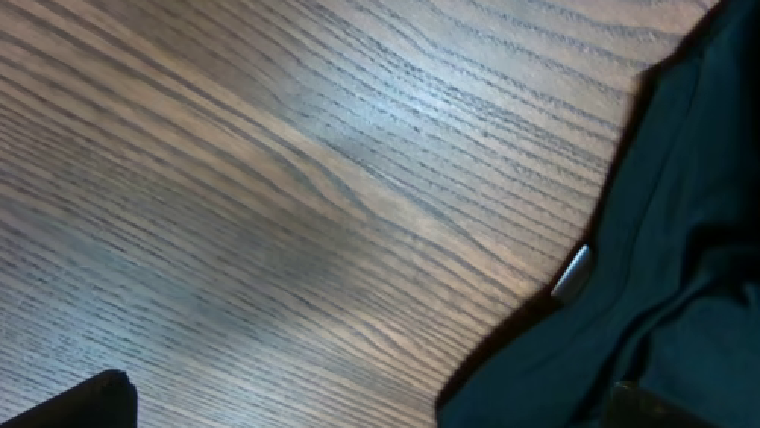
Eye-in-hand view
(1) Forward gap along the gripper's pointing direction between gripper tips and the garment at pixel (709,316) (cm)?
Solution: Close to 11.7 centimetres.
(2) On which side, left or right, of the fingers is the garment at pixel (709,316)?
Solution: Should be right.
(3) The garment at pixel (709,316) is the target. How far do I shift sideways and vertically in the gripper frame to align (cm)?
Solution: Go 15.9 centimetres to the right and 6.8 centimetres down.
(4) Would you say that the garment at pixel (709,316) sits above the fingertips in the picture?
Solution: Yes.
